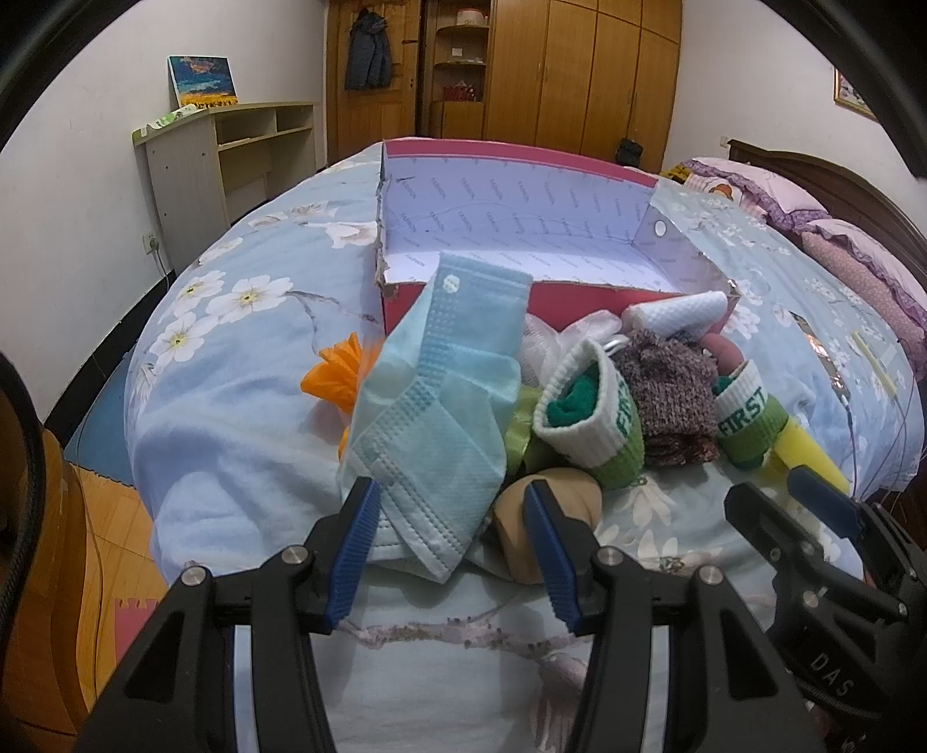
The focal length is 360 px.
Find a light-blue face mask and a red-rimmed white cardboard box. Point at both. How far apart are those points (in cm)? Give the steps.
Light-blue face mask: at (435, 401), depth ≈ 12.1 cm
Red-rimmed white cardboard box: at (571, 220), depth ≈ 31.9 cm
Gap in the image plane ≈ 22.5 cm
Depth gap = 31.9 - 12.1 = 19.8 cm
Straight-line distance = √(gap in the image plane² + depth gap²) = √(22.5² + 19.8²) = 30.0 cm
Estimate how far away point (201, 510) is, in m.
0.134
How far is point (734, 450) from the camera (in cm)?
16.3
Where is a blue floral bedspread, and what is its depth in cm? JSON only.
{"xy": [468, 662], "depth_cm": 9.9}
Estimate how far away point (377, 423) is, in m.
0.122
